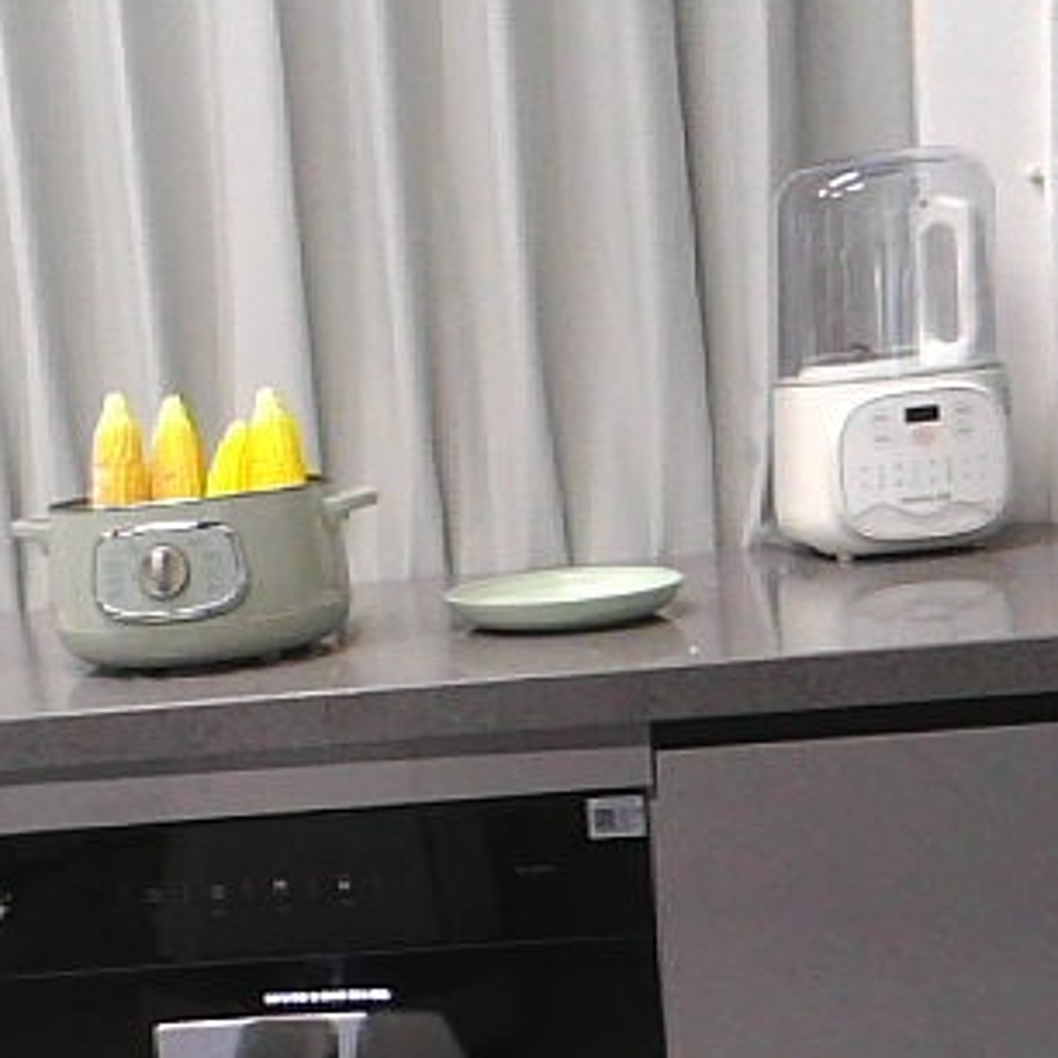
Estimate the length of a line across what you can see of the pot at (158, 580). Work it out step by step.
Actual size ≈ 22.9 cm
Edges: (55, 589), (344, 565)
Size in pixels = √((344 − 55)² + (589 − 565)²) = 290 px
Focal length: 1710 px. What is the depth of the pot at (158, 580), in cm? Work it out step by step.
Distance = focal length × actual size / size in pixels = 1710 × 22.9 / 290 = 135.0 cm
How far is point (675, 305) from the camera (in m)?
1.730
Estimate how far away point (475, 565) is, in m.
1.834
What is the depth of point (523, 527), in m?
1.794
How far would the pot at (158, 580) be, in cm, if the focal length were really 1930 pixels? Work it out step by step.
Distance = focal length × actual size / size in pixels = 1930 × 22.9 / 290 = 152.4 cm
